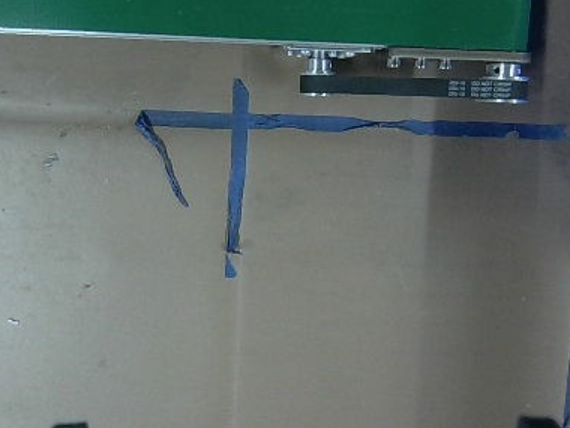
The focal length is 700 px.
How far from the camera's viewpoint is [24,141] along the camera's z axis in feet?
1.41

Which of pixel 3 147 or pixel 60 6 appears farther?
pixel 3 147

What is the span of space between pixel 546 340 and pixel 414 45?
0.776 ft

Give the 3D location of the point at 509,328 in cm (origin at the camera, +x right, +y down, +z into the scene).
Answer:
(15.1, 7.7, 48.5)

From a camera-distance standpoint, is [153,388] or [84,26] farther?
[153,388]

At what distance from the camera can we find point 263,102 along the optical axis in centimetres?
44.1

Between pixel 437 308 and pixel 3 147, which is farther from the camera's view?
pixel 437 308

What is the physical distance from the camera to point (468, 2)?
374mm

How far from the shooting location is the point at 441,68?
1.252ft

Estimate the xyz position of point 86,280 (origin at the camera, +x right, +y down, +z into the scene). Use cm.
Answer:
(-12.8, 4.3, 44.7)

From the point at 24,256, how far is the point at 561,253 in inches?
13.93

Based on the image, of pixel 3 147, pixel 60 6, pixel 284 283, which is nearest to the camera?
pixel 60 6

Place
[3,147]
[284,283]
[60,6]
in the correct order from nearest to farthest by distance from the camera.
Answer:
[60,6] < [3,147] < [284,283]

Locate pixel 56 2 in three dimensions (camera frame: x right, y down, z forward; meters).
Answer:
(-0.117, -0.109, 0.349)

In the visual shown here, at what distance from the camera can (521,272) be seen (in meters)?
0.48

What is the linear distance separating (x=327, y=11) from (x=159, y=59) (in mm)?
120

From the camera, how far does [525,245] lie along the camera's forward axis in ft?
1.56

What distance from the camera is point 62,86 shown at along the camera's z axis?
1.394ft

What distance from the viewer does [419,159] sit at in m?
0.46

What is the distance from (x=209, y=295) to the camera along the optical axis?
0.46 meters

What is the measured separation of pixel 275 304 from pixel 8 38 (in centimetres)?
23.8

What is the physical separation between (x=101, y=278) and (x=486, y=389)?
0.890 ft

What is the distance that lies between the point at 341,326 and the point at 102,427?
17.2 centimetres
